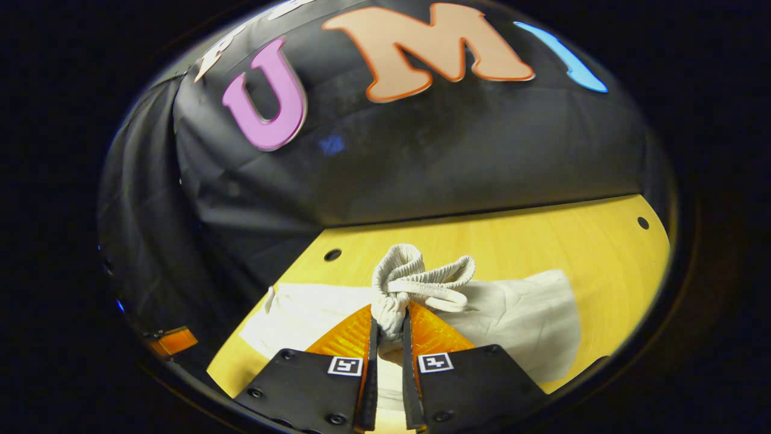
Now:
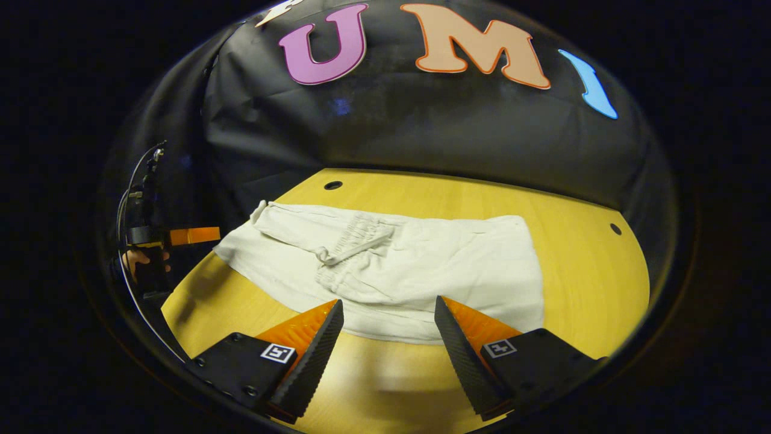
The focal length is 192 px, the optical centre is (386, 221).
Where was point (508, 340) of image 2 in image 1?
on the gripper
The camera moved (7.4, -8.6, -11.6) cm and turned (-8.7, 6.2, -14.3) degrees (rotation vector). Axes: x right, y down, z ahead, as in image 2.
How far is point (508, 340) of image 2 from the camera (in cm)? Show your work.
Same point in image 1: it moves with the camera, so can't triangulate
Estimated depth ≈ 6.4 cm
